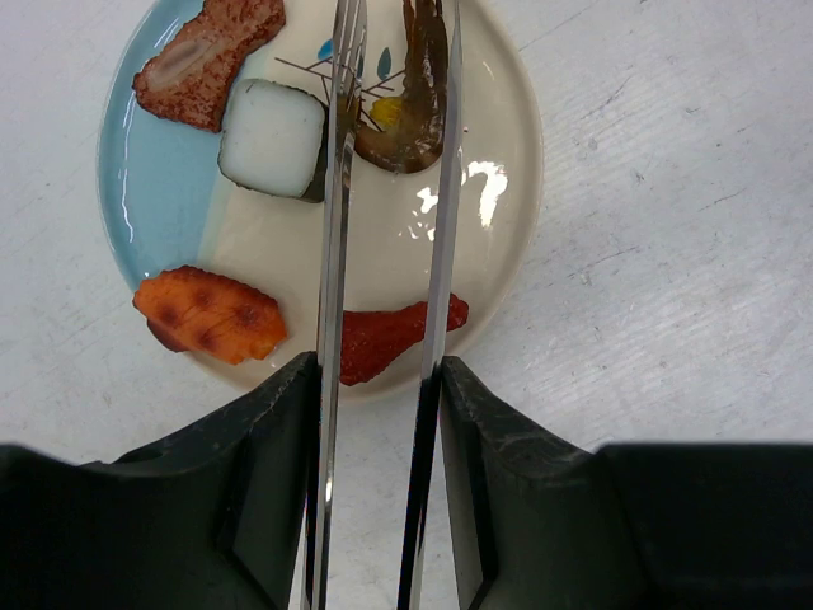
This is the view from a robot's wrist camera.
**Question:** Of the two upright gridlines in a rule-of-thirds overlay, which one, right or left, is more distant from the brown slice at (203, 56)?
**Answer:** right

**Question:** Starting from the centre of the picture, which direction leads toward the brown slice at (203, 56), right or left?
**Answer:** left

